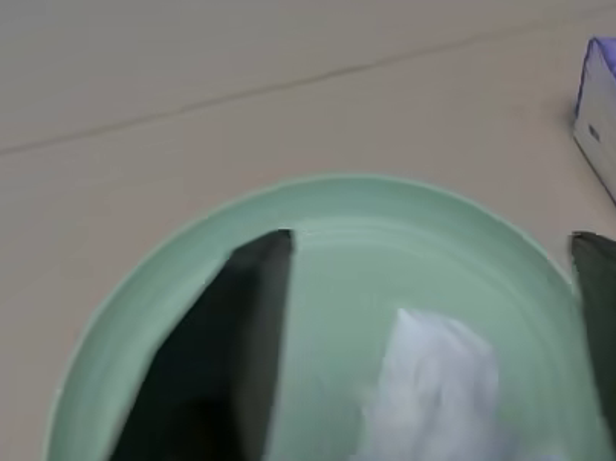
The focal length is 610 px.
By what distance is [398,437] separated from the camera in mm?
191

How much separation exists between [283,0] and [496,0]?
0.532ft

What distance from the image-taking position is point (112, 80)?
1.409ft

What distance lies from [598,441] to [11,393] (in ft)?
0.759

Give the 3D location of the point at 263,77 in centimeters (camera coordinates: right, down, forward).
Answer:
(-2.8, -10.1, 39.4)

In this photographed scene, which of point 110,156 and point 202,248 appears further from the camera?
point 110,156

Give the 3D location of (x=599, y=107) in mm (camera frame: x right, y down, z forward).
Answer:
(134, -56, 260)

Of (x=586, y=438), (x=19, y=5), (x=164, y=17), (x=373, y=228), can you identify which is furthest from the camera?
(x=19, y=5)

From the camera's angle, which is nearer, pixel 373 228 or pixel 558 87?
pixel 373 228

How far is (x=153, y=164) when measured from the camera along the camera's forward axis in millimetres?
357

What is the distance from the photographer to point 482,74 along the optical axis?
1.153 feet

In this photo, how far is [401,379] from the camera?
0.211 m

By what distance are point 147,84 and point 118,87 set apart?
2.2cm

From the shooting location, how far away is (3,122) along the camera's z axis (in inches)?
16.55

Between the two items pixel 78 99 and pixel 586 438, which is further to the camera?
pixel 78 99

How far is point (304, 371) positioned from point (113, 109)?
0.248 m

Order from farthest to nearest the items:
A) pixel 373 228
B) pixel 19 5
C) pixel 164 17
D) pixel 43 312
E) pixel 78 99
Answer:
pixel 19 5
pixel 164 17
pixel 78 99
pixel 43 312
pixel 373 228

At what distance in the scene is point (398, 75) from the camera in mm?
367

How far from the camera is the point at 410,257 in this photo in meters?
0.253

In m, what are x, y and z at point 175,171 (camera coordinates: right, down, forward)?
(-0.074, -0.033, 0.348)

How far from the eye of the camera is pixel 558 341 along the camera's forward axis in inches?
8.28

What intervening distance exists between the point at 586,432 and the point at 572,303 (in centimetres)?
4.6
